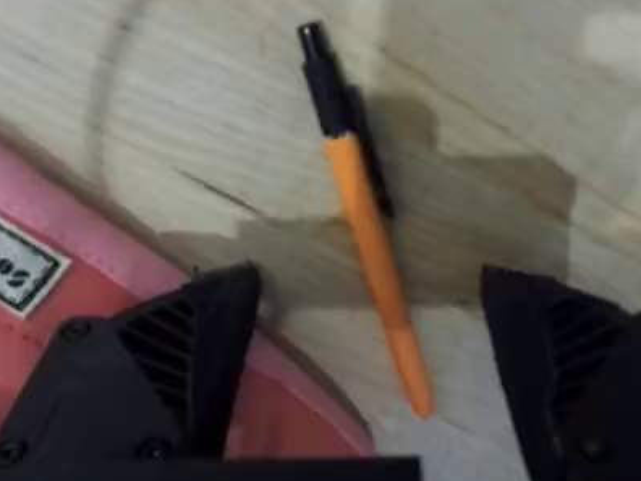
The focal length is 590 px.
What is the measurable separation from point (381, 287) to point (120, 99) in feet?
0.333

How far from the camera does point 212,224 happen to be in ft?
0.666

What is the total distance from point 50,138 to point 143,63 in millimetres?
40

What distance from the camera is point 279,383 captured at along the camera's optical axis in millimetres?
204

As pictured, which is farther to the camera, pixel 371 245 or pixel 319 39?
pixel 371 245

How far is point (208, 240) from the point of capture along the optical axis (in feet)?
0.674

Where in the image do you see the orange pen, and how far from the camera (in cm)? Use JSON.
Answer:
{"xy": [363, 221], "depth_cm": 18.8}

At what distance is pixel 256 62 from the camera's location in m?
0.180

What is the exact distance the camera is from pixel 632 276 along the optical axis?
19.7 cm

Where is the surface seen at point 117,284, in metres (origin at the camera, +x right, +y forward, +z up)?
(-0.067, 0.202, -0.015)

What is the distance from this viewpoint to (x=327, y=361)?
0.729ft

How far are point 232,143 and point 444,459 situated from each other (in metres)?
0.150

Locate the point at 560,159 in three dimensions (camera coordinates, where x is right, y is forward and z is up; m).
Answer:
(0.076, 0.183, 0.026)

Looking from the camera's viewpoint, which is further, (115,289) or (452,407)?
(452,407)

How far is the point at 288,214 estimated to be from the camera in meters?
0.199

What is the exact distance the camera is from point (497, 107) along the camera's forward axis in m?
0.179

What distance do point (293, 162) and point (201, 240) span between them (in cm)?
4.3
